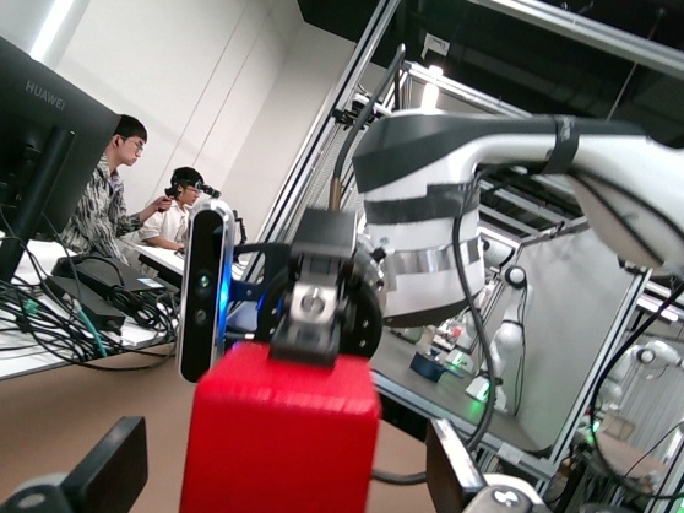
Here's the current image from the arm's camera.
Question: Would you say the red block located at (278, 451) is less than 2.5 cm from the gripper's fingertips?
Answer: Nope

